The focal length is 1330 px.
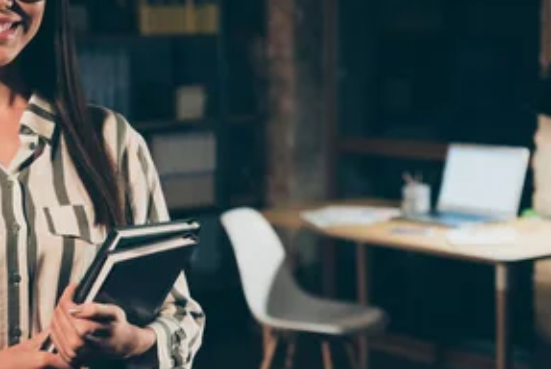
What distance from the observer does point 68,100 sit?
1.68 meters

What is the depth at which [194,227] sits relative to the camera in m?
1.68

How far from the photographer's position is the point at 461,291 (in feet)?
20.4

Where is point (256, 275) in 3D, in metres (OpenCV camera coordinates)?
(-0.07, 0.33, 4.78)

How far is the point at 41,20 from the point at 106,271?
0.33 m

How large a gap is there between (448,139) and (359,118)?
0.64m

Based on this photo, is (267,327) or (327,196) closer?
(267,327)

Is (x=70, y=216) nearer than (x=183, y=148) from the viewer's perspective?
Yes

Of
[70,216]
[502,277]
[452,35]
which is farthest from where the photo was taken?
[452,35]

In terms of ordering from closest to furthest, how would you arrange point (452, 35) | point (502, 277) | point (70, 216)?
point (70, 216)
point (502, 277)
point (452, 35)

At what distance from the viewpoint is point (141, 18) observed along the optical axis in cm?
616

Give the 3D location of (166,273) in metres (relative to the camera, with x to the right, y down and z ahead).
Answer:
(-0.14, 0.11, 1.67)

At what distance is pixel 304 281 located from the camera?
6.52 metres

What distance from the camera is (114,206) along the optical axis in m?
1.69

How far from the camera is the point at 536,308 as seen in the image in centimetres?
533

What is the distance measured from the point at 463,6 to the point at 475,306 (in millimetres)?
1377

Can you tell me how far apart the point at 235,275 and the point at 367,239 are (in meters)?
1.92

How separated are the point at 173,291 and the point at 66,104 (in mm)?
296

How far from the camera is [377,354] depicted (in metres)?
6.23

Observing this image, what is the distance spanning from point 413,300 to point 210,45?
1.65 metres

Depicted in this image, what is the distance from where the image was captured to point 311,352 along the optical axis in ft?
20.5

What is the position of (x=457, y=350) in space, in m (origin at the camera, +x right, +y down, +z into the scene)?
(0.82, 0.75, 5.96)
